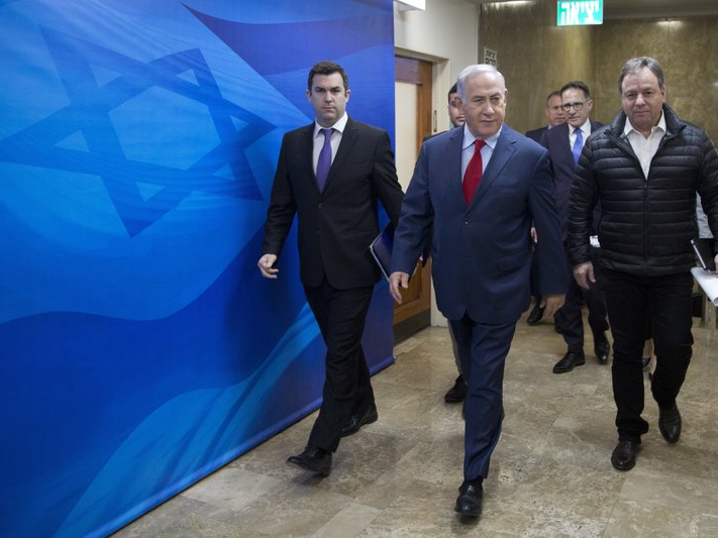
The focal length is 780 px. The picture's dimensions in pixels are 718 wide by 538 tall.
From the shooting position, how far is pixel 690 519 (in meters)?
3.06

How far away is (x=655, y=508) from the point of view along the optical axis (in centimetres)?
316

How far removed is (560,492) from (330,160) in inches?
70.7

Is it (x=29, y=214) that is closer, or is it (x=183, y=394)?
(x=29, y=214)

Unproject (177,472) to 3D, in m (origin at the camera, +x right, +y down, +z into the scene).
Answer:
(-0.78, 0.88, 3.41)

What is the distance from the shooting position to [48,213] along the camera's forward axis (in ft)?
8.83

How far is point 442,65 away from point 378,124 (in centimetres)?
149

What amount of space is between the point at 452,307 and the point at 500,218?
15.8 inches

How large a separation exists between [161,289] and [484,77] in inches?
60.6

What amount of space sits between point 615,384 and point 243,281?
5.95 feet

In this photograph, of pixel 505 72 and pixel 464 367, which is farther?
pixel 505 72

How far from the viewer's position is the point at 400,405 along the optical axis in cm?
450

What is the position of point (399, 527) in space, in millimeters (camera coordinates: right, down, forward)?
(158, 1008, 3058)

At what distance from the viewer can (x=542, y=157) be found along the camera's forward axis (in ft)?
9.96

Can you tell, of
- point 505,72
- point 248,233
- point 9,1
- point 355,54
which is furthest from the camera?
point 505,72

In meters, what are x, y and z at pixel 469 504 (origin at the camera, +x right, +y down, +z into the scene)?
(0.43, 0.92, 3.08)

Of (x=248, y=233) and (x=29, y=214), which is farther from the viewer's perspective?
(x=248, y=233)

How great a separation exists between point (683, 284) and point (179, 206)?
2.20m

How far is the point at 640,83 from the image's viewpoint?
329 centimetres

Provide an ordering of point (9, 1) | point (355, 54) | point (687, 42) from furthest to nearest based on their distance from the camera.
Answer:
point (687, 42) > point (355, 54) > point (9, 1)

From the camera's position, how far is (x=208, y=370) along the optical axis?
354 cm

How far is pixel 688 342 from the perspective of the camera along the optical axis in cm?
346

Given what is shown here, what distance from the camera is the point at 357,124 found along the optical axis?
147 inches
